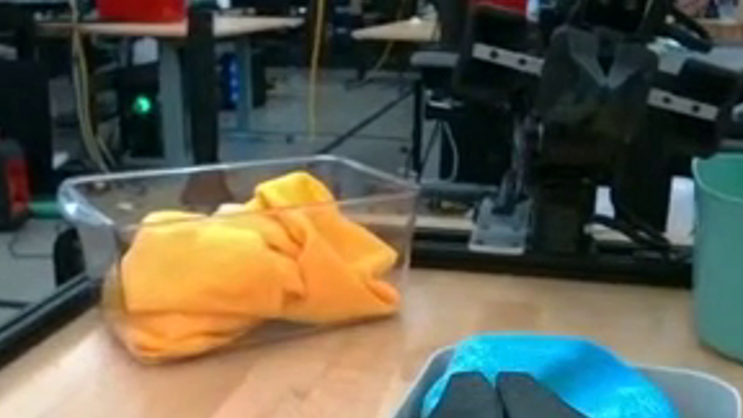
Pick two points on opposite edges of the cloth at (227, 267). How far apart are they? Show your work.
Actual span ≈ 19.4 cm
Endpoints: (110, 293), (375, 236)
Span in the image = √((375 - 110)² + (293 - 236)²) = 271 px
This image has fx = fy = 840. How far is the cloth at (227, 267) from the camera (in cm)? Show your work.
Depth = focal length · actual span / span in the image = 840 · 19.4 / 271 = 60.1 cm
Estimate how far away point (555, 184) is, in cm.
74.8
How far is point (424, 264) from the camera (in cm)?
77.3
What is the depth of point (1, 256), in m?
3.422
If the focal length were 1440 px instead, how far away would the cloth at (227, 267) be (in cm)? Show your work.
Depth = focal length · actual span / span in the image = 1440 · 19.4 / 271 = 103.1 cm
